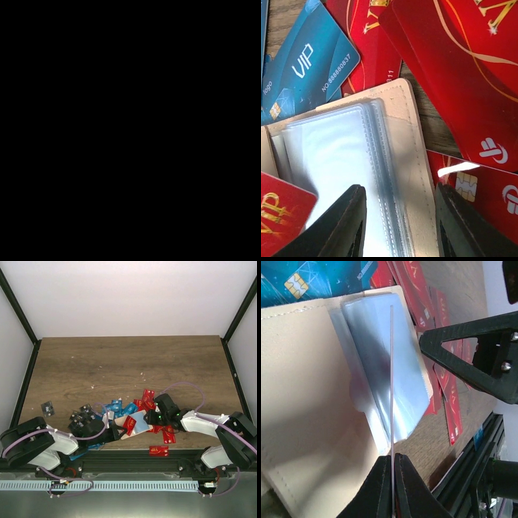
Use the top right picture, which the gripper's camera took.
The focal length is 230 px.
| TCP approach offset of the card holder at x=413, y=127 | 1.5 cm |
